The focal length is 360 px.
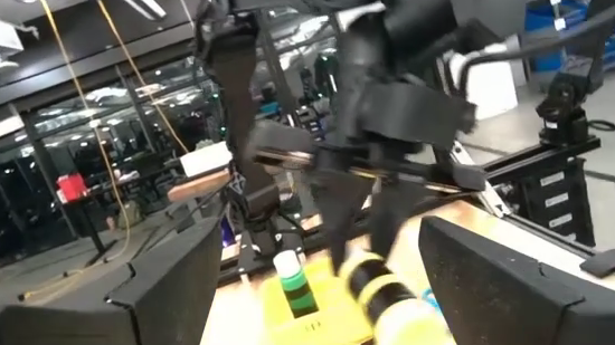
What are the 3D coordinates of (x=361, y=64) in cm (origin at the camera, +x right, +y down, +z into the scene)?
(4.0, -8.1, 27.0)

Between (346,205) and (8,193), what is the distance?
17.262 feet

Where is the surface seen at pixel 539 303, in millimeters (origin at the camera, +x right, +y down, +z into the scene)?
(41, 23, 65)

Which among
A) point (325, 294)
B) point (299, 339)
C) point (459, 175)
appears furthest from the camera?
point (325, 294)

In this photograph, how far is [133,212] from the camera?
4297 mm

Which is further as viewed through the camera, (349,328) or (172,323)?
(349,328)

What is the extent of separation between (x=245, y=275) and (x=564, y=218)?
60.1cm

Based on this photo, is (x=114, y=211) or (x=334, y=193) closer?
(x=334, y=193)

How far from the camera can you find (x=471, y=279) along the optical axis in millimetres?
83

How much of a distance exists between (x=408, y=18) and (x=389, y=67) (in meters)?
0.04

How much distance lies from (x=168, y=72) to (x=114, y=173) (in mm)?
1354

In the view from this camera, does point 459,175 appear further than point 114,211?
No

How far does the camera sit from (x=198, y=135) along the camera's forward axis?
4.33 metres

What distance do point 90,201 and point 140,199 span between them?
54.2 cm

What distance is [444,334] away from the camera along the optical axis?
0.20m

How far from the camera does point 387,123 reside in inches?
9.33

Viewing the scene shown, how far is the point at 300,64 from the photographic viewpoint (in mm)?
3634

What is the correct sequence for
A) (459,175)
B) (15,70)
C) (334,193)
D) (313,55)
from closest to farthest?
(334,193) → (459,175) → (313,55) → (15,70)

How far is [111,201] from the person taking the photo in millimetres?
4233

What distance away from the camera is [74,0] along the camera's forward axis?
155.37 inches

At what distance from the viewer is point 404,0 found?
0.25 metres

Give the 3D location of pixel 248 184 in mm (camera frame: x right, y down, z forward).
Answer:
(-98, 20, 599)

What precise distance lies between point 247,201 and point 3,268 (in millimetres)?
5217
